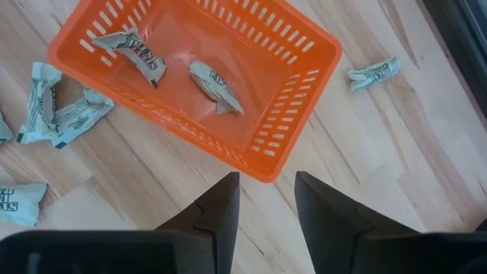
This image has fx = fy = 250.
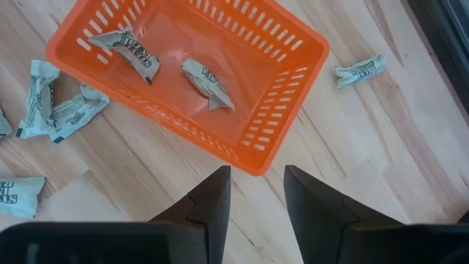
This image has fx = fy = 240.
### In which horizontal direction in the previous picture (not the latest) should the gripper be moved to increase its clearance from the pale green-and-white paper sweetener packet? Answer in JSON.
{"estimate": "right"}

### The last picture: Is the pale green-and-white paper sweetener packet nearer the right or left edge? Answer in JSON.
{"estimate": "left"}

